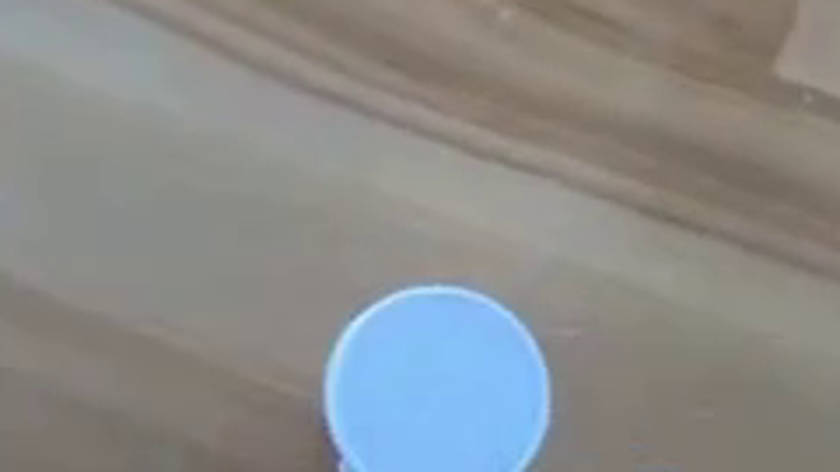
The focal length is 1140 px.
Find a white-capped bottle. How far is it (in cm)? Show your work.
Location: (439, 400)
Endpoints: (323, 398), (551, 398)
Span in pixels = 551 - 323 = 228 px
True span: about 2.6 cm
Distance = focal length * true span / span in pixels = 1140 * 2.6 / 228 = 13.0 cm
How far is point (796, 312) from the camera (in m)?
0.197
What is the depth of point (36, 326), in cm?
19.6
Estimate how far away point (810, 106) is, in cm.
20.1
